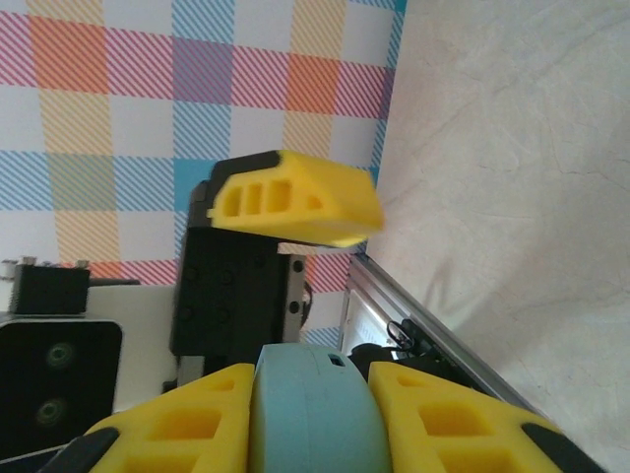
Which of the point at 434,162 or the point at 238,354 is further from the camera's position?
the point at 434,162

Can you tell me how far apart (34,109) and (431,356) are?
2.097 feet

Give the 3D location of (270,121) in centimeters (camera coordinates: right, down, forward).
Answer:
(-6.6, -19.1, 63.8)

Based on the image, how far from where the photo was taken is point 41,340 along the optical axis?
120mm

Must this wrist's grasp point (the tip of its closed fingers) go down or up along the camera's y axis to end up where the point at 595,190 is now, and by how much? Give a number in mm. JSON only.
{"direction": "up", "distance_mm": 75}

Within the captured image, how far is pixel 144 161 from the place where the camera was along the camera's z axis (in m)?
0.595

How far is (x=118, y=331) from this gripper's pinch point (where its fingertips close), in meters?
0.085

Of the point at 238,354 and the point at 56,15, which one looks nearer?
the point at 238,354

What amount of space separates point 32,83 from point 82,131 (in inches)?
3.15

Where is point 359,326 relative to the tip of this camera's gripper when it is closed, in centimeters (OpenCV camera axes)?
(9.5, 13.8, 66.2)

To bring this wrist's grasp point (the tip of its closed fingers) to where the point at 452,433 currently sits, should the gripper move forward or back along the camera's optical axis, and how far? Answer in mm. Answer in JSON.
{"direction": "back", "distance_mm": 21}

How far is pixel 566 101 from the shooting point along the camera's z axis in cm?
34.9

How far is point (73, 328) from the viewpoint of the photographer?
12.7 cm

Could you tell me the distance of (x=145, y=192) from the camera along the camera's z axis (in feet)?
2.004

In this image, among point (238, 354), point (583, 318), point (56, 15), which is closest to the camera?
point (238, 354)

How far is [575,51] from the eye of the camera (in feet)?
1.116

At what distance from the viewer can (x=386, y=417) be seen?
0.071 m

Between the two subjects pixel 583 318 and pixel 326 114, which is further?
pixel 326 114

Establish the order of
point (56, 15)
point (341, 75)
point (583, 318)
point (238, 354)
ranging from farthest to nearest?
point (341, 75)
point (56, 15)
point (583, 318)
point (238, 354)

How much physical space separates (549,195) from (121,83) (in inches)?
22.11

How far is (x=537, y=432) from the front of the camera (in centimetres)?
6.0

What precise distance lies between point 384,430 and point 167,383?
12.1 centimetres

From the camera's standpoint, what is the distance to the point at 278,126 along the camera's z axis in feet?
2.112

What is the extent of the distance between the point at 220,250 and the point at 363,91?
1.911ft

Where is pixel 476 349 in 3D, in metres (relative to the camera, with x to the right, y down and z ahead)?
(0.199, 0.133, 0.459)

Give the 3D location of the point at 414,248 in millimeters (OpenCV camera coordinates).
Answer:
(156, 16, 577)

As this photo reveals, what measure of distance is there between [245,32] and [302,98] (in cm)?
13.1
